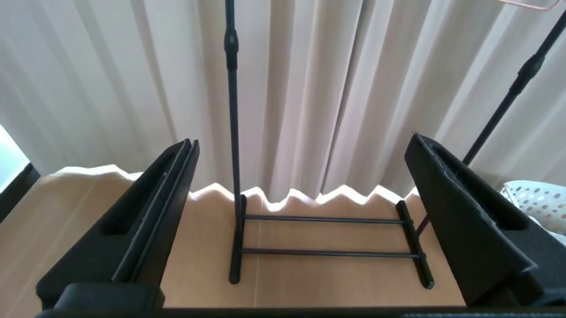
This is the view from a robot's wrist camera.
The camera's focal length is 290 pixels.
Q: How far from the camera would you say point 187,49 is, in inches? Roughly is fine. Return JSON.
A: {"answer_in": 37}
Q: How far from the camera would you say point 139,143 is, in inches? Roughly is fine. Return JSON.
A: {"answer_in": 50}
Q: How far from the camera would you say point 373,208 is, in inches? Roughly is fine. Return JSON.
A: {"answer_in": 55}
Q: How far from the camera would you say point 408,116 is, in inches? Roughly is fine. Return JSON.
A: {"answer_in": 45}
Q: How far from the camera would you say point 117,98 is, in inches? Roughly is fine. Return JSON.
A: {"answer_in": 44}
